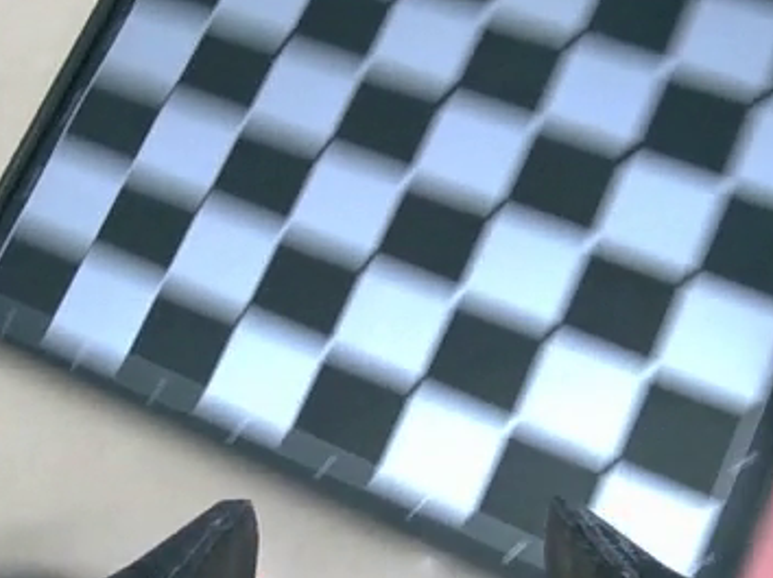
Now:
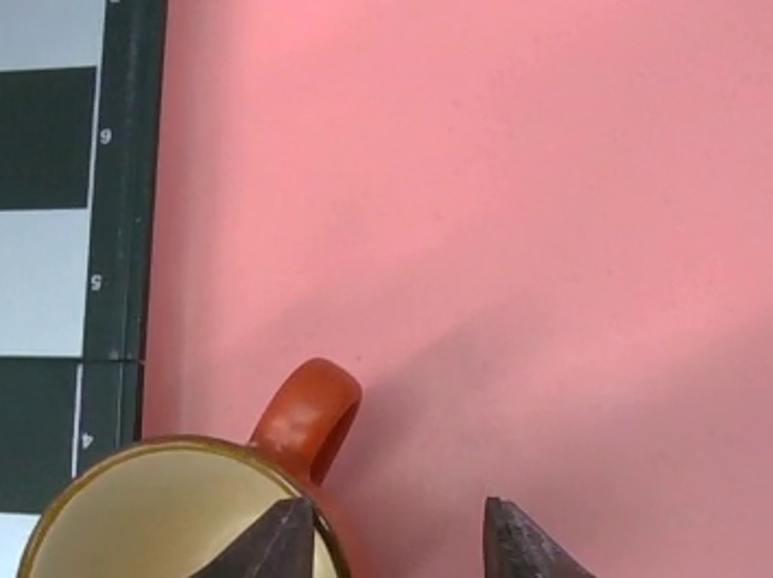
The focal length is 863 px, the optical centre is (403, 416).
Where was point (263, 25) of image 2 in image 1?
out of view
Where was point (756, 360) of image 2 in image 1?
out of view
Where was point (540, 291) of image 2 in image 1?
out of view
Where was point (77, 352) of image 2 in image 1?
out of view
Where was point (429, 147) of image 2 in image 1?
out of view
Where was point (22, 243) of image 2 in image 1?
out of view
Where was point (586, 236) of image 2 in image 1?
out of view
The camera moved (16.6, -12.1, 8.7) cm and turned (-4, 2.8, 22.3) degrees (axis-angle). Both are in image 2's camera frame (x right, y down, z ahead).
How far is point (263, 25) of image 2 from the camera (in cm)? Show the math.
In image 1: out of view, so can't triangulate
Depth ≈ 21.6 cm
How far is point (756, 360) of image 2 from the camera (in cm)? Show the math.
In image 1: out of view, so can't triangulate
Depth ≈ 19.2 cm
